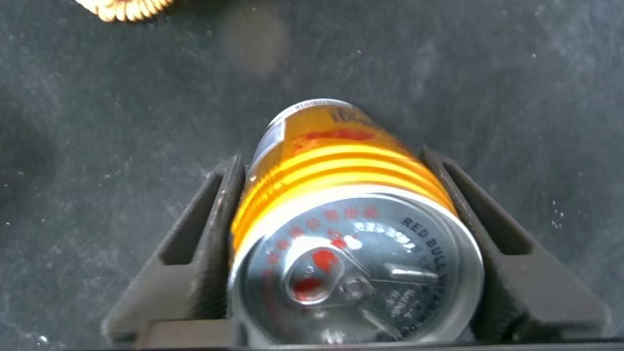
closer one? the surface at (312, 91) / the surface at (311, 122)
Options: the surface at (311, 122) | the surface at (312, 91)
Answer:
the surface at (311, 122)
For this image, determine the depth of the surface at (397, 71).
Options: 4.0 inches | 6.5 inches | 2.5 inches | 10.6 inches
Answer:
6.5 inches
is the surface at (367, 310) nearer to camera compared to the surface at (144, 197)
Options: Yes | No
Answer:
Yes
Which one is closer to the lens, the surface at (329, 213) or the surface at (85, 252), in this image?
Options: the surface at (85, 252) | the surface at (329, 213)
Answer:
the surface at (329, 213)
